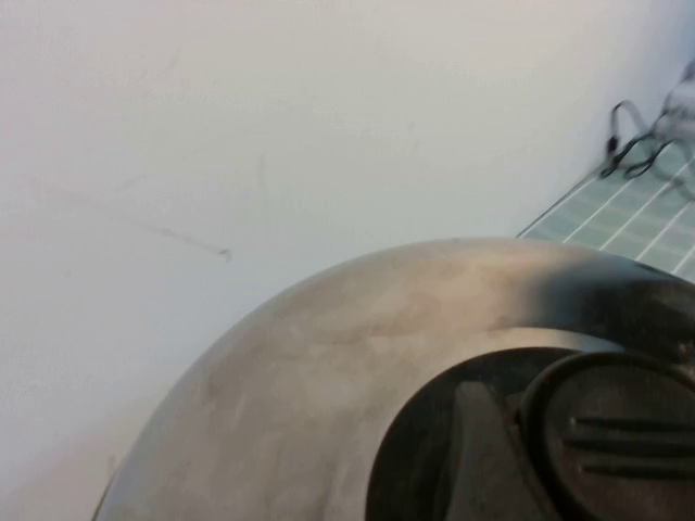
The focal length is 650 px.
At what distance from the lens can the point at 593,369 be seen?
0.505 feet

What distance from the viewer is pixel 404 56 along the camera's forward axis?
480 millimetres

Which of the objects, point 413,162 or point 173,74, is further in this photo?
point 413,162

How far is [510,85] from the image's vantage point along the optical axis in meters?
0.606

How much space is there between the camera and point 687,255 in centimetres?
71.3

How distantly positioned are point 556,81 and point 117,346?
0.508 metres

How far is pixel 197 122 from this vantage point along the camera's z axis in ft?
1.211

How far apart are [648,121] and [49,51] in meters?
0.839

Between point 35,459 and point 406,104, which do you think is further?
point 406,104

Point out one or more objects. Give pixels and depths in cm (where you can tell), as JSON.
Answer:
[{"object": "lid", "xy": [316, 358]}, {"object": "knob", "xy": [620, 434], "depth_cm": 14.2}]

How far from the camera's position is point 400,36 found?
0.467m

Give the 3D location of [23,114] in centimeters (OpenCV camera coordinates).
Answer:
(-14.3, -6.9, 29.6)

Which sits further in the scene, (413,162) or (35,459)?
(413,162)

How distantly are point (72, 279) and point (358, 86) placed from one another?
9.05 inches

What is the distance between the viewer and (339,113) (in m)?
0.451

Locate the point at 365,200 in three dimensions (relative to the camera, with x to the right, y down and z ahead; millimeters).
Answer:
(17, -53, 509)

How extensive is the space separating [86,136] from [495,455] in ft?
0.959

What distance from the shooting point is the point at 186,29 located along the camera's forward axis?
1.122ft
